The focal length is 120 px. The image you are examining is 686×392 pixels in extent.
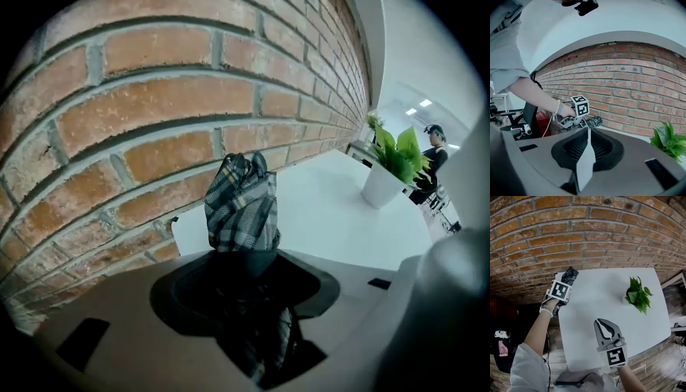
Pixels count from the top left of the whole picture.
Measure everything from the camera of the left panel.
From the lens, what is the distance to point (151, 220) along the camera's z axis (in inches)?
6.41

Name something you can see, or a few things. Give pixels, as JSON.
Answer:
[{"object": "umbrella", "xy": [241, 203]}]

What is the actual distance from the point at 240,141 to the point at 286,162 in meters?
0.18

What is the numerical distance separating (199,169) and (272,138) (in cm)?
16.1

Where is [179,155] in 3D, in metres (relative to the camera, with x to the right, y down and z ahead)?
(-0.088, -0.053, 0.140)

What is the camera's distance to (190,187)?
180mm

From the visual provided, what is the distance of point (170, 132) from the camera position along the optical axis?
115 millimetres

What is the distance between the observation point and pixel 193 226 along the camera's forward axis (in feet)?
0.57

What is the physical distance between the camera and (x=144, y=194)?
0.13m

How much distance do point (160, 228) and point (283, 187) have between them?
10.40 inches

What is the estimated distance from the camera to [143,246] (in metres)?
0.17

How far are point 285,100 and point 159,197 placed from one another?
0.28 meters

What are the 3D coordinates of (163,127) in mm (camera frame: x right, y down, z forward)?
(-94, -78, 106)

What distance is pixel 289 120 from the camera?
0.721 feet

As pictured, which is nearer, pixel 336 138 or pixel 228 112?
pixel 228 112

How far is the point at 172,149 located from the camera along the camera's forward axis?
12.9cm

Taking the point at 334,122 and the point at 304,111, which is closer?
the point at 304,111

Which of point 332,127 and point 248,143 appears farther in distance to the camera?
point 332,127
